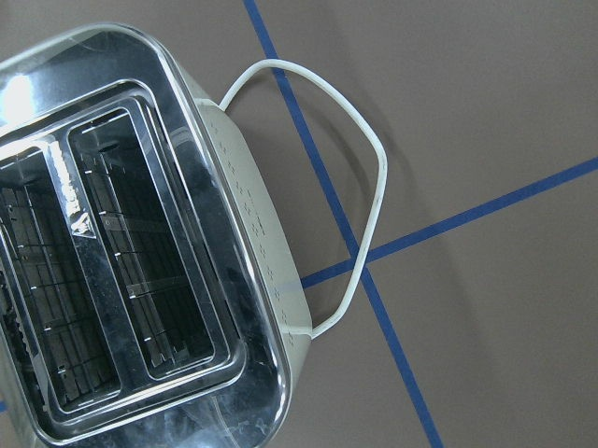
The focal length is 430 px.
Taking depth into account, the surface at (420, 306) and the chrome toaster @ (141, 261) are ten inches apart.
From the lens, the surface at (99, 49) is about nine inches away.
Measured from the camera, the chrome toaster @ (141, 261) is eleven inches away.
From the lens, the surface at (18, 329) is about nine inches away.
